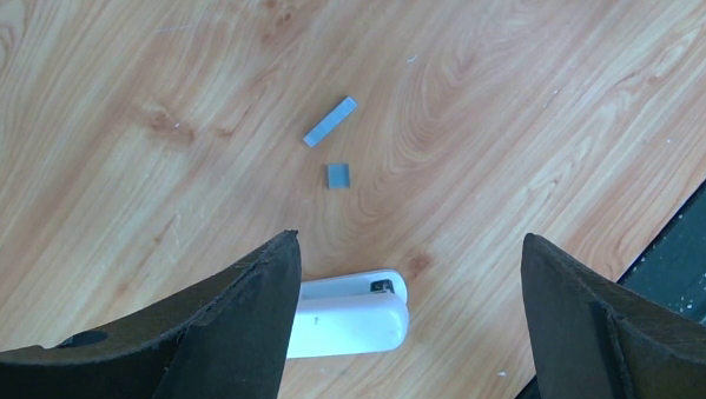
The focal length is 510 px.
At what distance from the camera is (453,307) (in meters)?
0.33

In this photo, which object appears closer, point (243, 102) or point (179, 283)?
point (243, 102)

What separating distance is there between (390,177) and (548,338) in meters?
0.20

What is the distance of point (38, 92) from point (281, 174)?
0.14 m

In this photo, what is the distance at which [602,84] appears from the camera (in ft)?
0.97

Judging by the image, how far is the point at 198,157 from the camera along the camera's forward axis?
1.014 ft

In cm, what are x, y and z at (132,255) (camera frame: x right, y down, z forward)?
(-13.0, 3.3, 32.3)

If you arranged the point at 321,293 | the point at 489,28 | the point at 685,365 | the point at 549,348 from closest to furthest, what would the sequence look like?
the point at 685,365 < the point at 549,348 < the point at 489,28 < the point at 321,293

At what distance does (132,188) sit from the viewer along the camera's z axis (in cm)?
31.3

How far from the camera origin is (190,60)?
0.30 metres

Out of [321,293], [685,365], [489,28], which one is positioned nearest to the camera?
[685,365]

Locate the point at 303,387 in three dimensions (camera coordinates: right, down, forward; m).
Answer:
(-0.031, 0.123, 0.342)

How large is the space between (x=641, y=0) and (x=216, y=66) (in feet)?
0.83

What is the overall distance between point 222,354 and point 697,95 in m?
0.33

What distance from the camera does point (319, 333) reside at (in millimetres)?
281

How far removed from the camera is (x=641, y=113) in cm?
29.9

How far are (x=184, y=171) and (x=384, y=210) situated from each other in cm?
12.0

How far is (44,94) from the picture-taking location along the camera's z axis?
30.2 cm

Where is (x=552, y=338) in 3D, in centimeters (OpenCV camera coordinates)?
(4.5, 3.2, 11.3)

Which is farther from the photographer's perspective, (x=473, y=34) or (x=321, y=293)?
(x=321, y=293)

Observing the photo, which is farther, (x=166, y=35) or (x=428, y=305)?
(x=428, y=305)

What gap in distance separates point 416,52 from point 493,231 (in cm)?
12.1

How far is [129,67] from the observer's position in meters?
0.30
